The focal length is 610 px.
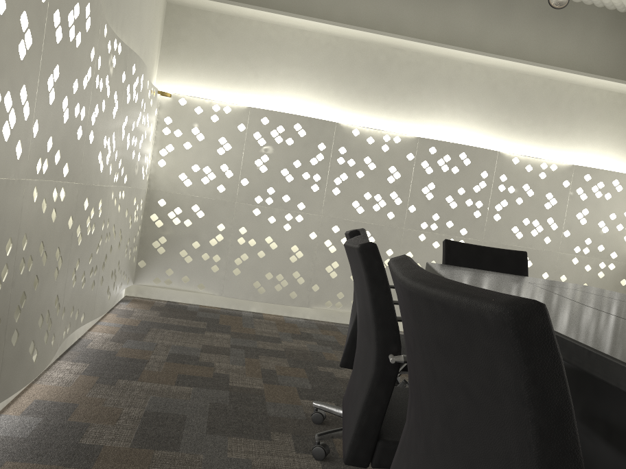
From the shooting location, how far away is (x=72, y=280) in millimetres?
2417

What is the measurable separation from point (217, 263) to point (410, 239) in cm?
137

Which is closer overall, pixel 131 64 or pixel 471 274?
pixel 471 274

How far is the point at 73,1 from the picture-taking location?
1857 mm

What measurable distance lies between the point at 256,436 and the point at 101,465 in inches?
21.6

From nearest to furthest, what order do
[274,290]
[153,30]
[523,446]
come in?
1. [523,446]
2. [153,30]
3. [274,290]

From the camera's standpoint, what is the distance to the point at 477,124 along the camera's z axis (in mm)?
4473

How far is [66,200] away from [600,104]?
3.97 m

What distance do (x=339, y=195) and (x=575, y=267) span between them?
186cm

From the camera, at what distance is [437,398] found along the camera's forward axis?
0.70 m

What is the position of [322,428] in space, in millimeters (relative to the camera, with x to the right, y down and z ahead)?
(37, 720, 2244)

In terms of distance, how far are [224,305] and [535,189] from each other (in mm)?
2397

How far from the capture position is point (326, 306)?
4.42 m

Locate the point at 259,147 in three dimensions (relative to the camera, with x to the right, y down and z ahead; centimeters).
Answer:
(-37, -59, 414)

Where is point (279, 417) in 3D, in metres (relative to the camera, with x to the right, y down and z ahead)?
(-0.13, 0.69, 2.30)

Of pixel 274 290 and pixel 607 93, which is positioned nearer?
pixel 274 290

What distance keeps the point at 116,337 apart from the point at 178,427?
1.18 meters

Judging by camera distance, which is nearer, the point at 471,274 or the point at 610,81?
the point at 471,274

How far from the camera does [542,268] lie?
14.6 ft

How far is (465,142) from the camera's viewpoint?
447cm

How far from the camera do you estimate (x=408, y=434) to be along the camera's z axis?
89 centimetres

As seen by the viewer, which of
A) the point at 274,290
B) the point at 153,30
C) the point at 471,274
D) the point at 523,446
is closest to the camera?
the point at 523,446

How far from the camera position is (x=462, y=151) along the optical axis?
431 cm
